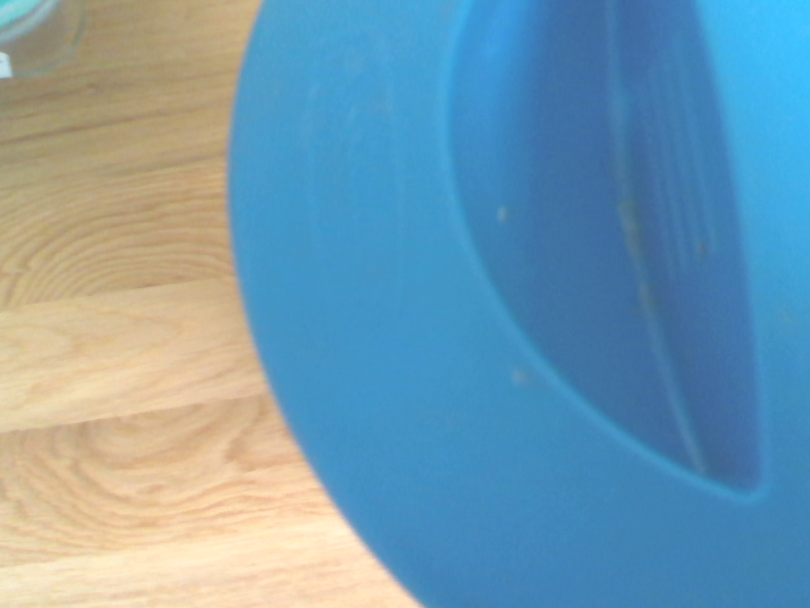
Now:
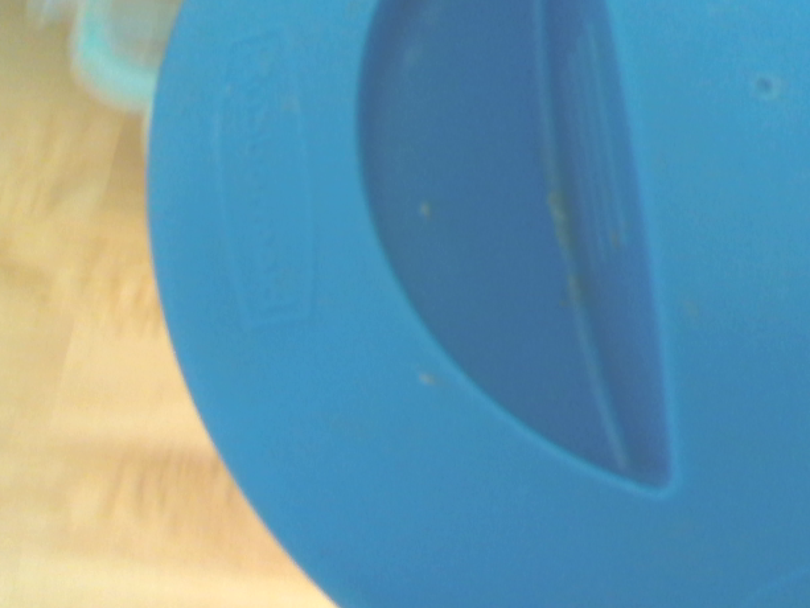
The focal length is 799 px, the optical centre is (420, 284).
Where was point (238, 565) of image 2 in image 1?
[119, 574]
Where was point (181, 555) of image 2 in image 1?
[51, 583]
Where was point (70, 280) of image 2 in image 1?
out of view
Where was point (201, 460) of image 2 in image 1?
[46, 471]
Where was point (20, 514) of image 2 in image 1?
out of view
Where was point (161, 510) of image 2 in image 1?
[16, 540]
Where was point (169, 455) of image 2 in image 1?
[8, 476]
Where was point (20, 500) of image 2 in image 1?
out of view
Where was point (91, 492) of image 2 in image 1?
out of view
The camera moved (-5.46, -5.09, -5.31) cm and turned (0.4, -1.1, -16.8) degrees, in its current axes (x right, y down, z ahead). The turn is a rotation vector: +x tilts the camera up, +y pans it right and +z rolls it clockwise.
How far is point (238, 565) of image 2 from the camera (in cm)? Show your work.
In image 1: (119, 574)
Lens distortion: small
Corrected for the turn = (119, 574) rotated by (-0.4, 1.1, 16.8) degrees = (64, 481)
Disparity in x = 64 - 238 = -174 px
Pixels from centre = 64 - 420 = -356 px
Depth = (focal length · move right - pixels from centre · move ahead) / disparity = (799 · (-5.46) - (-356) · (-5.31)) / (-174) = (-4362.54 - 1890.36) / (-174) = -6252.9 / (-174) = 35.9 cm
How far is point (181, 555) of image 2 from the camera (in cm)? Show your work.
In image 1: (51, 583)
Lens distortion: small
Corrected for the turn = (51, 583) rotated by (-0.4, 1.1, 16.8) degrees = (-2, 470)
Disparity in x = -2 - 181 = -183 px
Pixels from centre = -2 - 420 = -422 px
Depth = (focal length · move right - pixels from centre · move ahead) / disparity = (799 · (-5.46) - (-422) · (-5.31)) / (-183) = (-4362.54 - 2240.82) / (-183) = -6603.36 / (-183) = 36.1 cm
